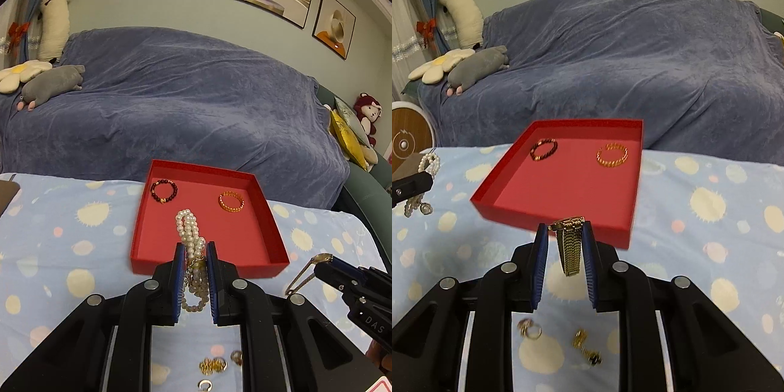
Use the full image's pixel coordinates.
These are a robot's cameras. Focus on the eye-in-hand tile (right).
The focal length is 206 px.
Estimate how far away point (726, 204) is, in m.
0.24
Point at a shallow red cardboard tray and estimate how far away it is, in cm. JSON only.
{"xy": [617, 232], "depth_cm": 21.4}
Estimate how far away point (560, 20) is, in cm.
99.8
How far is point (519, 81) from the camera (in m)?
0.90
